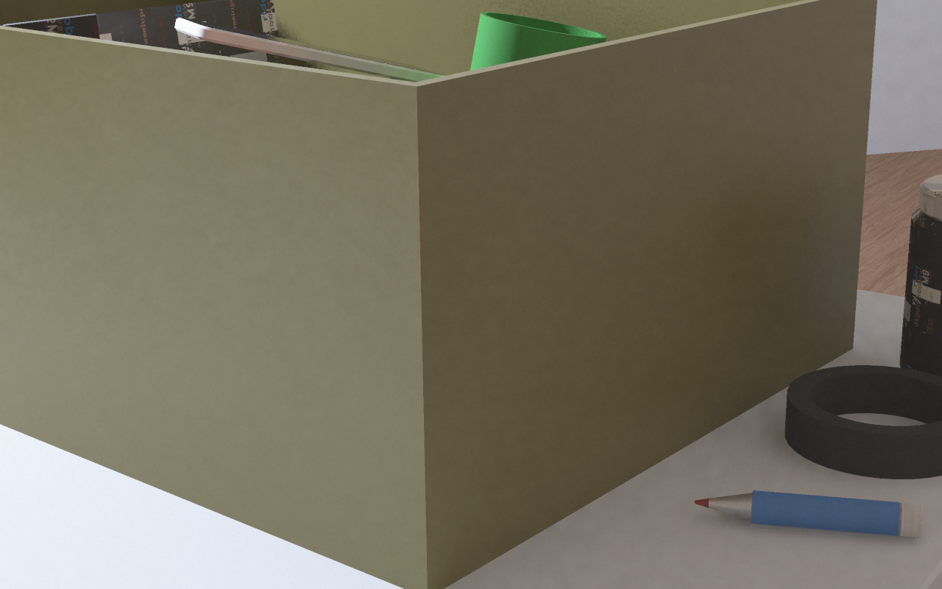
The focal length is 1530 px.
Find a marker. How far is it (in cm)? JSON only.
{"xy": [822, 512], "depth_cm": 70.5}
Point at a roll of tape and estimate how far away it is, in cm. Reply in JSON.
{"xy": [862, 439], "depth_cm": 76.3}
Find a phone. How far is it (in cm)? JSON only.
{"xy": [302, 51], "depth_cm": 91.1}
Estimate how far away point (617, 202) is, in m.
0.712
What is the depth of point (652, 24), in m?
0.976
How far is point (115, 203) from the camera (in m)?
0.729
